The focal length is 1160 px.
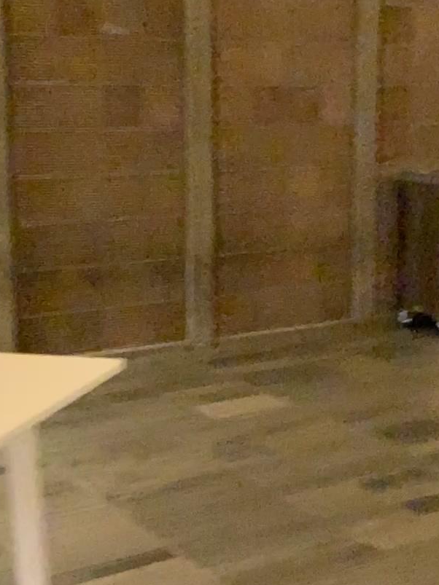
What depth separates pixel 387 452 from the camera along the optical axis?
4.93m

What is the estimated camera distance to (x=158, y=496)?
14.7 feet

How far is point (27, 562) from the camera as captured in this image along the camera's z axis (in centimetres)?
161

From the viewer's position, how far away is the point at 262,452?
4962mm
